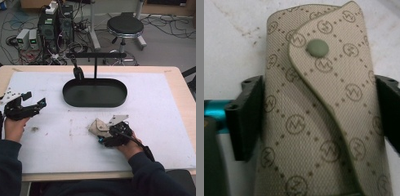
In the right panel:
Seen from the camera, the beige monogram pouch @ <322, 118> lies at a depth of 7.5 cm.
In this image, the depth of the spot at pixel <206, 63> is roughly 11.5 cm.
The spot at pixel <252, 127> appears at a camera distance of 7.8 cm.
